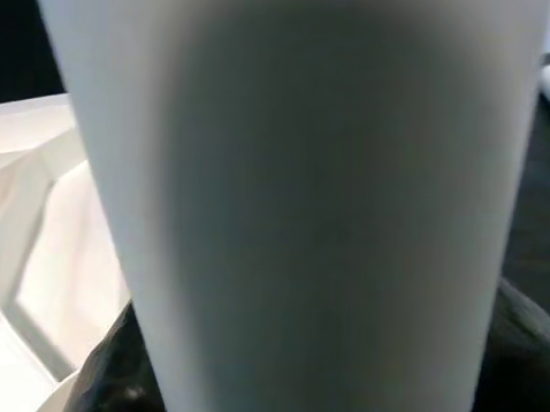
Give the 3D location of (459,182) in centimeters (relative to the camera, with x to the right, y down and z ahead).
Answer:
(2.0, -0.3, 5.3)

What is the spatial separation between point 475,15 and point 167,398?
0.190 feet

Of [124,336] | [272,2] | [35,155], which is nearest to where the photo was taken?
[272,2]

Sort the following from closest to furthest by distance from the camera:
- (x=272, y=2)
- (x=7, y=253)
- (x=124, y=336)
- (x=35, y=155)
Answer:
(x=272, y=2), (x=124, y=336), (x=7, y=253), (x=35, y=155)

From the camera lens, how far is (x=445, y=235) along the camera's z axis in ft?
0.180

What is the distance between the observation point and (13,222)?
0.997ft

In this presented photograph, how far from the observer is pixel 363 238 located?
52 millimetres

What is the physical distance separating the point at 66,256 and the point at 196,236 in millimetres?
259

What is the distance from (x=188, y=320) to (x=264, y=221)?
17 mm

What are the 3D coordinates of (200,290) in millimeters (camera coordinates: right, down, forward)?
(-9, 10, 55)

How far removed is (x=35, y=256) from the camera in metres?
0.281

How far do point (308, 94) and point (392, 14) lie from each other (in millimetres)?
11

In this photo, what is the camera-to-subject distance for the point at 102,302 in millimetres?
240

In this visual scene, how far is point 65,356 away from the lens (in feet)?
0.670

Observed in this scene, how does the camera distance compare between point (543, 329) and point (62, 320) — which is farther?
point (62, 320)

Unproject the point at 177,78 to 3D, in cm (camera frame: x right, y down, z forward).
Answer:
(-1.0, -1.2, 4.5)

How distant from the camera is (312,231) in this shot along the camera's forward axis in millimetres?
51

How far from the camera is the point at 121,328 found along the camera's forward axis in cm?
6.6

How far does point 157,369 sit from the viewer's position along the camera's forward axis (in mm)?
62

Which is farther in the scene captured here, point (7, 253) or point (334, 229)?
point (7, 253)

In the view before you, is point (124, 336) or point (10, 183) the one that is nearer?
point (124, 336)

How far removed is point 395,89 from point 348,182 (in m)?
0.010
